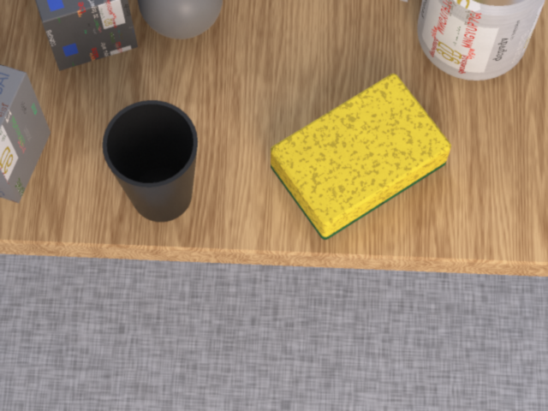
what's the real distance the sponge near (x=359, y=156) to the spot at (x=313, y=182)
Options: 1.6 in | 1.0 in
1.6 in
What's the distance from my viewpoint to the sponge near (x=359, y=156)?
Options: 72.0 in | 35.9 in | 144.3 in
35.9 in
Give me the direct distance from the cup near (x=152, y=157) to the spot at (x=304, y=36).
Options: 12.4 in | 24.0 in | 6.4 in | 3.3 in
6.4 in
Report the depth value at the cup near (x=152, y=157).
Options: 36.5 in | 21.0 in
36.5 in
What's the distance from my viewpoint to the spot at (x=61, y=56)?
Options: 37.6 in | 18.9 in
37.6 in
